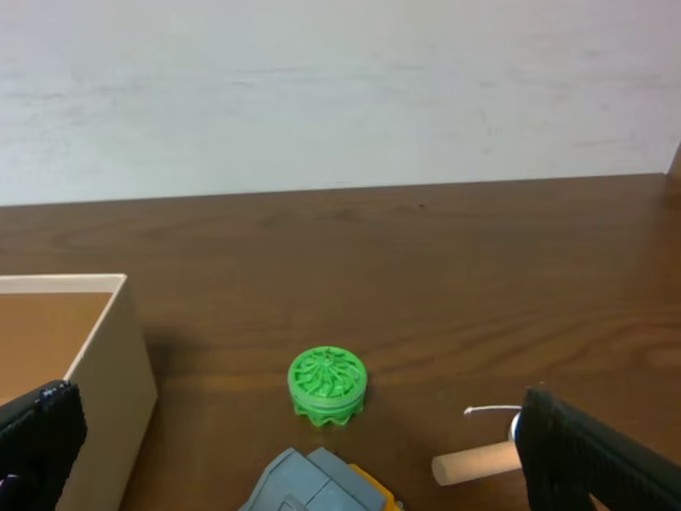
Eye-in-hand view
Prompt: If x increases rightward in the image, is the image x of the wooden handle minus the image x of the green ribbed disc negative or positive?
[A] positive
[B] negative
Response: [A]

Prompt: Which side of the wooden handle, left or right from the camera's view, is nearer to the green ribbed disc for a hand to reach in?
[A] left
[B] right
Response: [A]

Prompt: If this image were a map with north pointing up, which of the wooden handle or the green ribbed disc would lie further north?
[A] the green ribbed disc
[B] the wooden handle
Response: [A]

